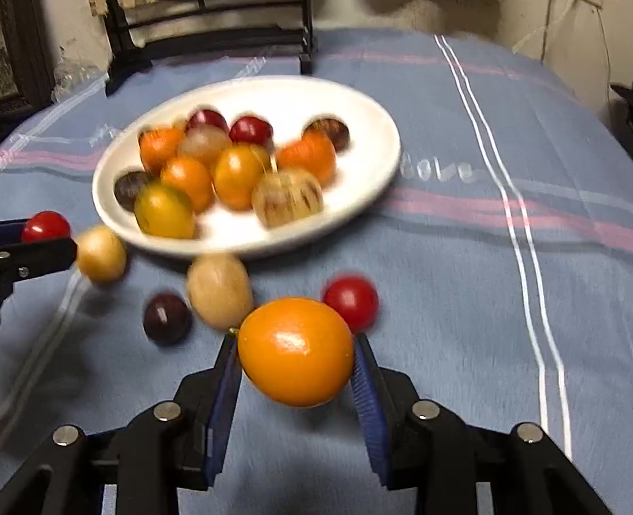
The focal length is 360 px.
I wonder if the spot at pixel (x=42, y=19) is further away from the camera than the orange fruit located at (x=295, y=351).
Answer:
Yes
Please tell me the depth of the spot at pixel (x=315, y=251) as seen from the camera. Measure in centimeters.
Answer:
22.8 centimeters
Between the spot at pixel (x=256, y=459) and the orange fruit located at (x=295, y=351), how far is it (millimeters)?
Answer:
83 millimeters
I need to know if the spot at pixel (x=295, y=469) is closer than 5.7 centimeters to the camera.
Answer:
No
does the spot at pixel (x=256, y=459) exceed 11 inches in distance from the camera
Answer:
No
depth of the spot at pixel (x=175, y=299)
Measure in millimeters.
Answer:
184 millimeters
